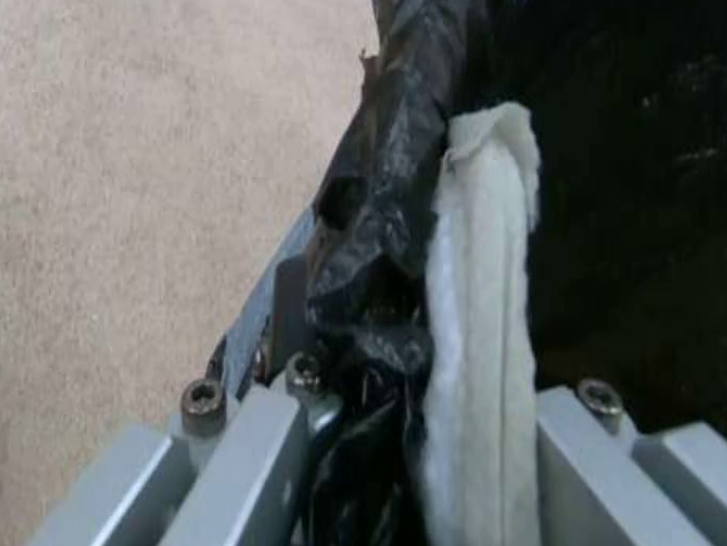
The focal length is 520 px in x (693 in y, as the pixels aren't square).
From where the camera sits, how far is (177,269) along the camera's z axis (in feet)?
1.646

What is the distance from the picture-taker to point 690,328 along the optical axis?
207mm

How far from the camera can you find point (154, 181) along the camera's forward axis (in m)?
0.545

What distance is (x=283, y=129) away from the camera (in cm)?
66.3

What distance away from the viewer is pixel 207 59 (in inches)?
26.76

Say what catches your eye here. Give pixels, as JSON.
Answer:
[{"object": "black bag", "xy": [401, 190]}]

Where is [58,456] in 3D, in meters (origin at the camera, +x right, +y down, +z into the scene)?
(-0.235, 0.106, 0.382)

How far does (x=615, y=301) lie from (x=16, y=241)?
1.590 feet

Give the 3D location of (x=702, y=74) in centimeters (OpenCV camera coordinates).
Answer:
(10.8, -4.8, 17.5)

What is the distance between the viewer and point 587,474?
3.08 inches

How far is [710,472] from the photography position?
8.4 centimetres

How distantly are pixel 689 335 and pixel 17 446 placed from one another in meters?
0.428

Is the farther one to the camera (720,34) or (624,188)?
(624,188)

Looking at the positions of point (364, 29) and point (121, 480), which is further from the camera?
point (364, 29)

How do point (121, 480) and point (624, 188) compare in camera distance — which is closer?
point (121, 480)

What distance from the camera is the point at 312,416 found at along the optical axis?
0.312ft

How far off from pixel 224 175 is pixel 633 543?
56.5 centimetres

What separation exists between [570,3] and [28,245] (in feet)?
1.583
